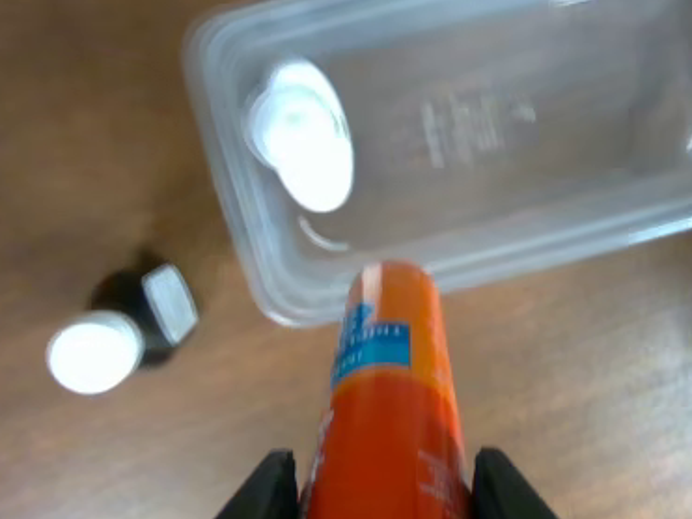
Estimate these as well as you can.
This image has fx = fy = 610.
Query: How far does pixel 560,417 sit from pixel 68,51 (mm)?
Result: Straight line: 358 mm.
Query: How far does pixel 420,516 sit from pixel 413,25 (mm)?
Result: Straight line: 310 mm.
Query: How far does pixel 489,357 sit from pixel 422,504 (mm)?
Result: Straight line: 302 mm.
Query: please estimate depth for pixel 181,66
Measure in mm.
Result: The camera is 342 mm from pixel 181,66.
